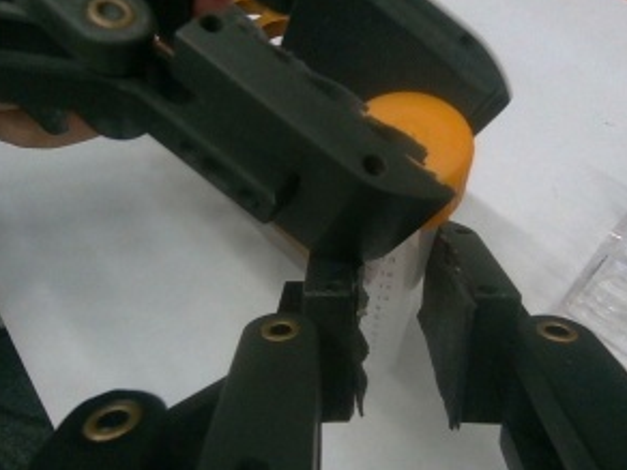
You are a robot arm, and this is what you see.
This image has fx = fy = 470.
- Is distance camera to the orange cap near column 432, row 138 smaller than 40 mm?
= no
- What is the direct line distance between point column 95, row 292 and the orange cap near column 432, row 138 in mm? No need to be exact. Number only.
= 233
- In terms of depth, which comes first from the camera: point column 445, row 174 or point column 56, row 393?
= point column 445, row 174
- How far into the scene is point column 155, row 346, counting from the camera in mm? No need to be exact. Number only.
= 236
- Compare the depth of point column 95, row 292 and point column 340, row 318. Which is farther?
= point column 95, row 292
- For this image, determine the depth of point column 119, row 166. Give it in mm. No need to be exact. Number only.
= 313
